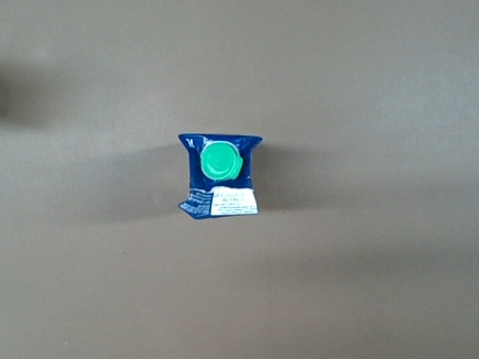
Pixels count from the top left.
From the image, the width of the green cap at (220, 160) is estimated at 3 cm.
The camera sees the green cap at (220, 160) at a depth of 35 cm.
